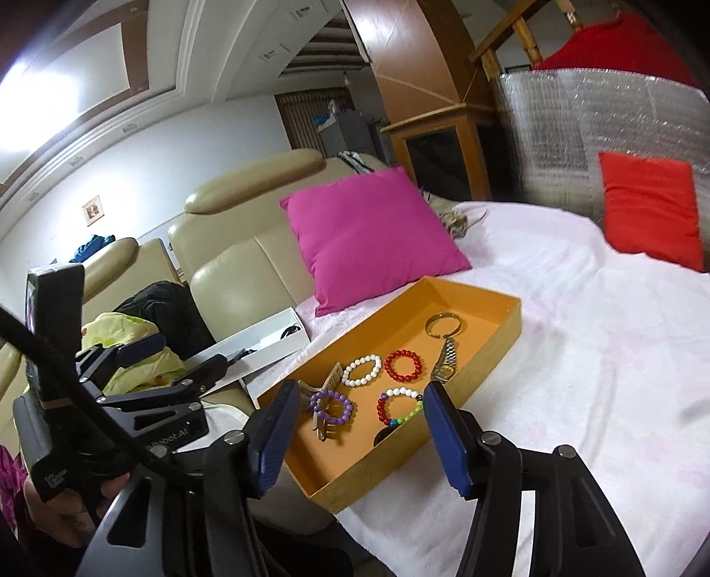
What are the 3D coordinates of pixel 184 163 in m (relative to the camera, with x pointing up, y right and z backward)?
(2.197, -2.585, -2.980)

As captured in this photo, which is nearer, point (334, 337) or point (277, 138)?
point (334, 337)

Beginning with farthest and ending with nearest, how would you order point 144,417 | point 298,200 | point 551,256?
point 298,200, point 551,256, point 144,417

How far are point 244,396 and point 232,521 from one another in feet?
1.822

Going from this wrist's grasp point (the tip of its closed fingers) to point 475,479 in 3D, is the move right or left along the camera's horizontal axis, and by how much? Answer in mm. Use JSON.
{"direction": "right", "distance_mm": 35}

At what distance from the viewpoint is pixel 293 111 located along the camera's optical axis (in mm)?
3724

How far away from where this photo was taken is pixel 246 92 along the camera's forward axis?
3041 millimetres

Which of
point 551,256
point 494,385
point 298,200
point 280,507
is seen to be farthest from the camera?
point 298,200

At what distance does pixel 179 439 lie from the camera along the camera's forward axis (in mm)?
113

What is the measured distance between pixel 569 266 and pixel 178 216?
4307mm

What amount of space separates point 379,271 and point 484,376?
14.15 inches

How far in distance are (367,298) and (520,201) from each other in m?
0.889

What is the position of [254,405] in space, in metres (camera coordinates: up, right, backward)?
(-0.200, -0.226, -0.530)

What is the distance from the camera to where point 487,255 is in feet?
2.216

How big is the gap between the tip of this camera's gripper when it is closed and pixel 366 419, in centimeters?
24.0

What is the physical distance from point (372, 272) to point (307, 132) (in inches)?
184.31

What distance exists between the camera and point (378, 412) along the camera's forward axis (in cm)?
34.0

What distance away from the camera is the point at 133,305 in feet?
1.727

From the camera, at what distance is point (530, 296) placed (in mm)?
435

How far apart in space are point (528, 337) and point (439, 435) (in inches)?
13.65

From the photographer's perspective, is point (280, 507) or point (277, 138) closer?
point (280, 507)

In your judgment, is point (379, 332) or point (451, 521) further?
point (379, 332)

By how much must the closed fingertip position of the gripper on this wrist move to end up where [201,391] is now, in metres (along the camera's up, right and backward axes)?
(-0.015, -0.104, -0.022)

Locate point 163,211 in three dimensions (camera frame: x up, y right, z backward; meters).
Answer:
(1.449, -2.820, -2.993)

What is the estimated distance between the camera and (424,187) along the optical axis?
3.635 feet

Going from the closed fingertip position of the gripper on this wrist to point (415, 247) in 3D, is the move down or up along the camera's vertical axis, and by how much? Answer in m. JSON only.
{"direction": "up", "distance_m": 0.189}

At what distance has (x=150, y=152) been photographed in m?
2.568
